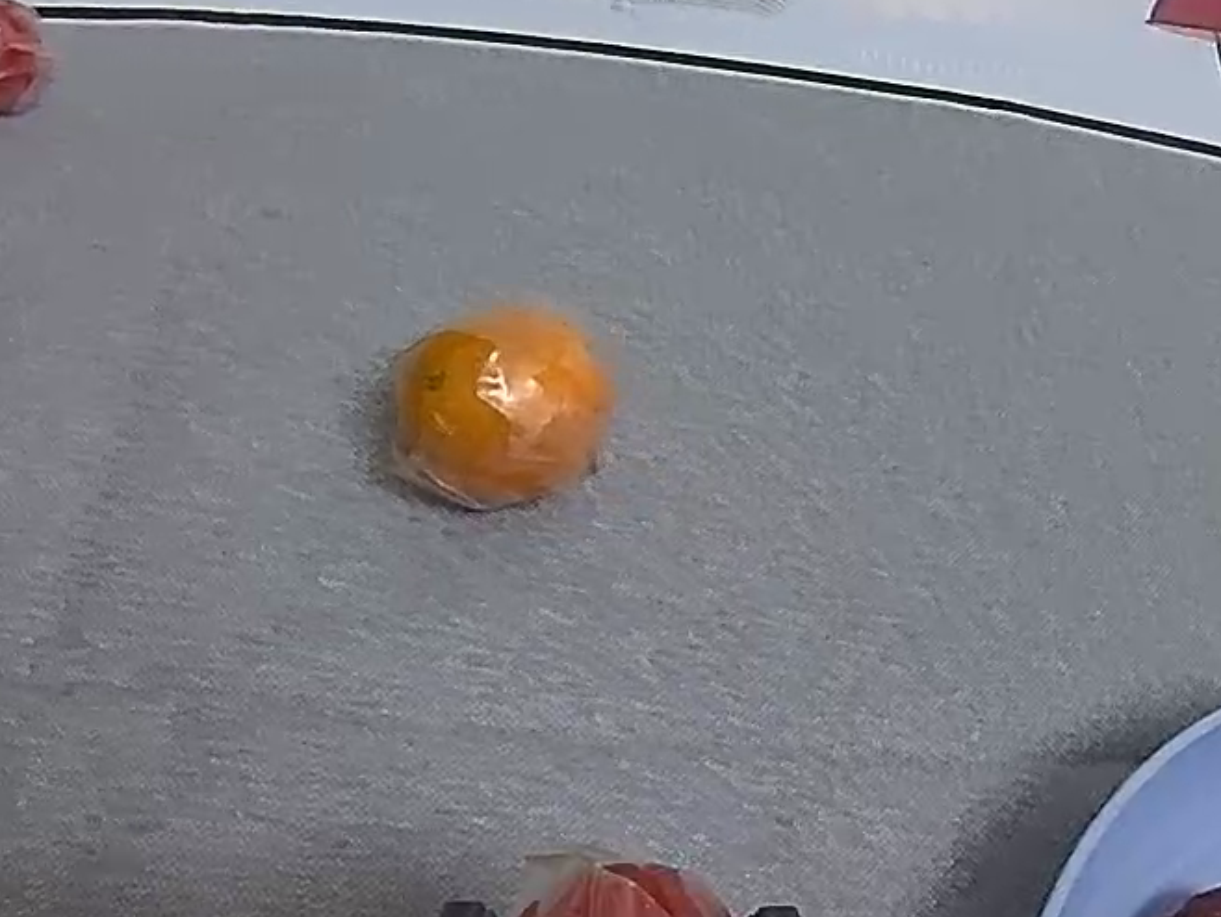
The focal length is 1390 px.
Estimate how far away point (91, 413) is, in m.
0.273
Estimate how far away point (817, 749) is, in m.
0.260
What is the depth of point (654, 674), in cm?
26.3
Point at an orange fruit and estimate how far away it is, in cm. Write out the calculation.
Location: (500, 398)
Opposite edges: (394, 407), (611, 407)
Span in the image = 611 - 394 = 217 px
Real span ≈ 4.2 cm
Distance = focal length × real span / span in the image = 1390 × 4.2 / 217 = 26.9 cm
